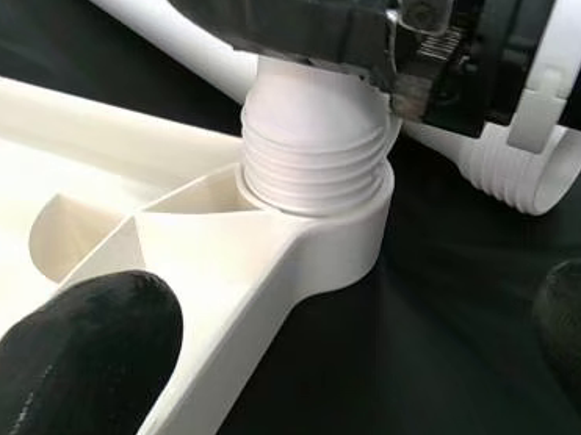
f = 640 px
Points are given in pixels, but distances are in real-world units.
The Euclidean distance from the spot at pixel (x=108, y=417) to the spot at pixel (x=556, y=294) measures 65 mm.
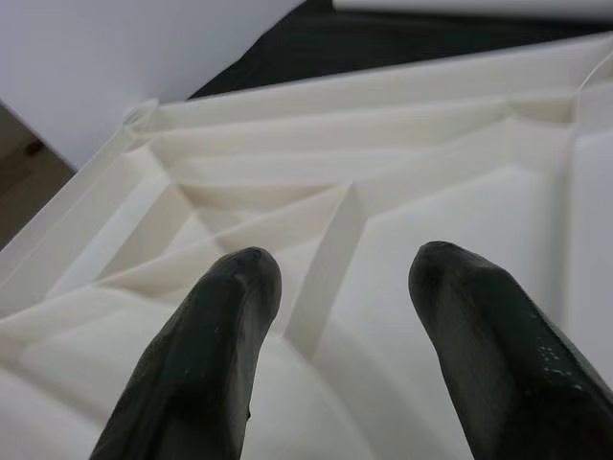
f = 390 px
The Euclidean distance from the spot at pixel (x=271, y=149) to the spot at pixel (x=270, y=287) measures 239 mm.
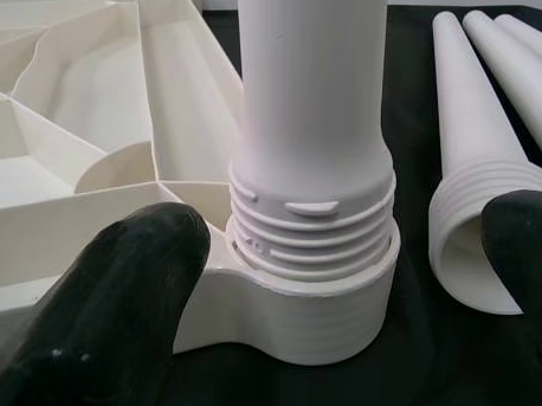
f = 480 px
The Euclidean distance from the spot at pixel (x=195, y=224) to the spot at pixel (x=285, y=374) measures 75 mm.
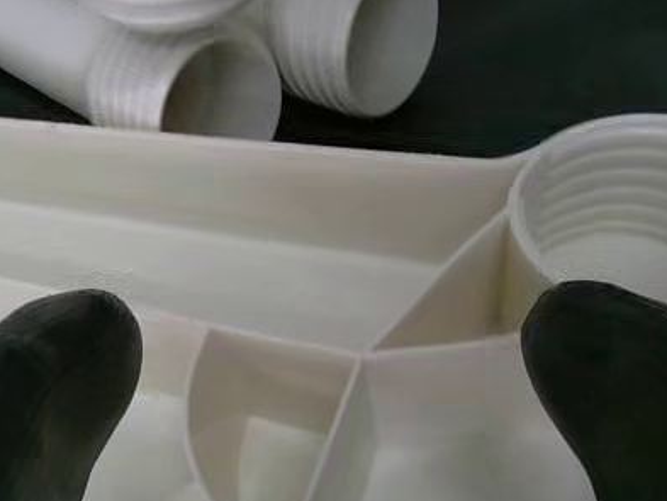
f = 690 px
The Euclidean distance from the spot at pixel (x=365, y=179) to the spot at pixel (x=559, y=48) measures 120 mm.
